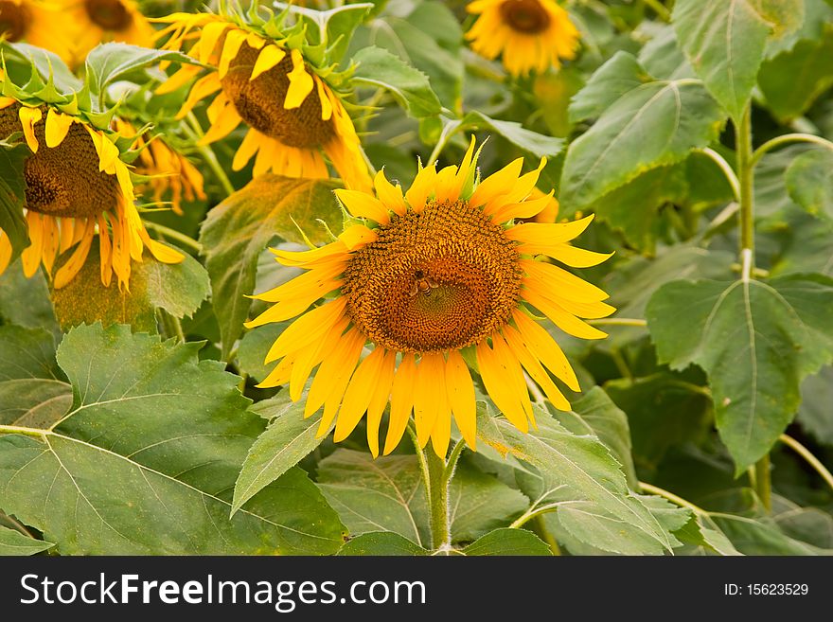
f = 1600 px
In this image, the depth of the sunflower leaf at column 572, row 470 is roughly 78.7 centimetres.
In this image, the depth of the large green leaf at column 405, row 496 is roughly 92.2 centimetres.
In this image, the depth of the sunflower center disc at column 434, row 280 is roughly 81.7 centimetres.
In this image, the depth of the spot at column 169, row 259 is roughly 93.2 centimetres.
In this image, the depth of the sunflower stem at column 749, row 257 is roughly 118.4 centimetres.
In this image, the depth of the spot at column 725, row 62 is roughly 104.8 centimetres.
